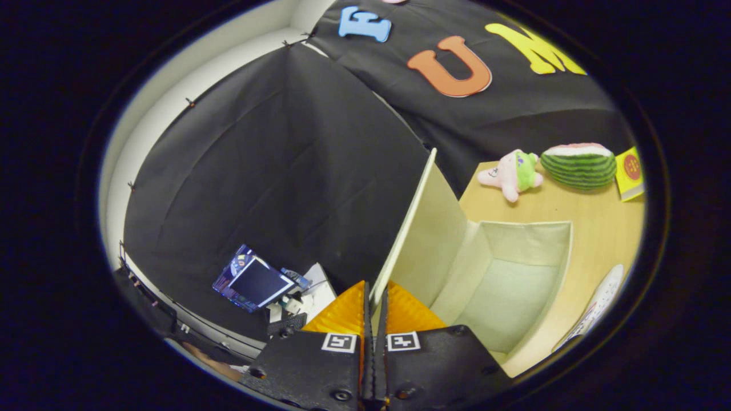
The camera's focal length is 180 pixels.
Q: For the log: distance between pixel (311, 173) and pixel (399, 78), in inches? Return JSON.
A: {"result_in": 25.9}
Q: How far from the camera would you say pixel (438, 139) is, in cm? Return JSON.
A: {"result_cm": 84.3}
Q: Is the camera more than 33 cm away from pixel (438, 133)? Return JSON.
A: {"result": true}
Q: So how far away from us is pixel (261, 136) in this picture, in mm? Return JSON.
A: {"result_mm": 655}
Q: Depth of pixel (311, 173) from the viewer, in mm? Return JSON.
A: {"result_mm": 769}
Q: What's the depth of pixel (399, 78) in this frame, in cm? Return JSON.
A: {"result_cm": 62.7}
